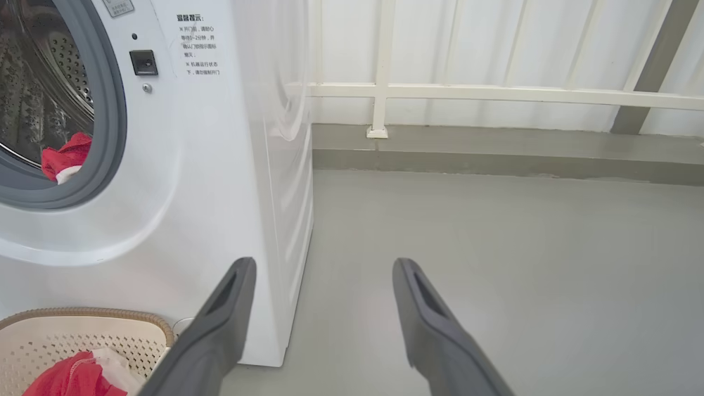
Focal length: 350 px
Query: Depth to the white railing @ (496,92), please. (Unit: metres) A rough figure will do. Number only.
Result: 1.07
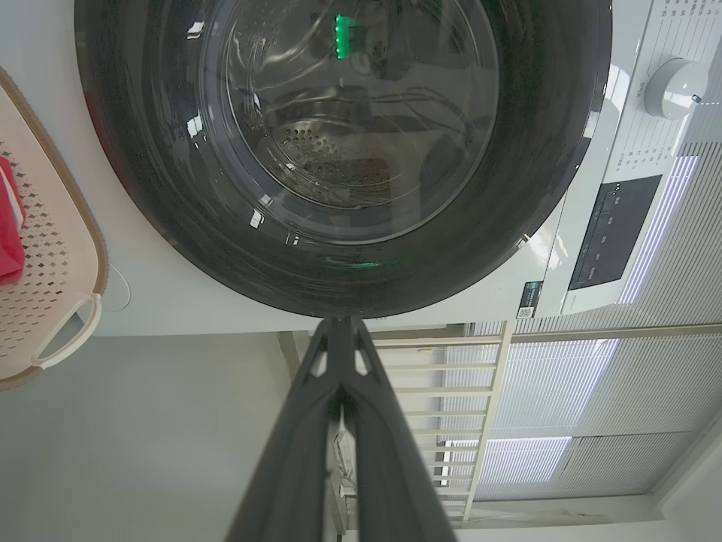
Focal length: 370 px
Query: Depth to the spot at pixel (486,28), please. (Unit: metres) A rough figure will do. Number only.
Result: 0.33
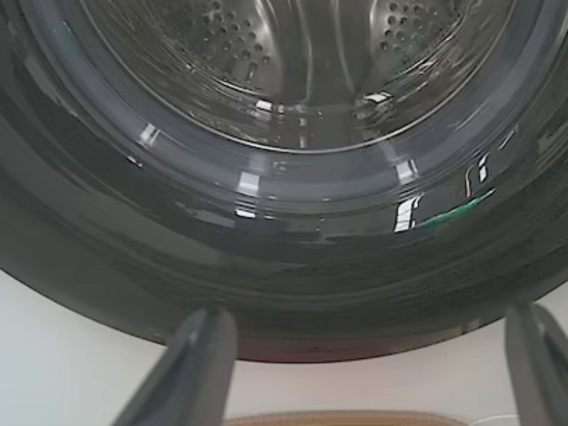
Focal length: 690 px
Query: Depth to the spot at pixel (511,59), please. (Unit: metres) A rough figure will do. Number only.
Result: 0.39
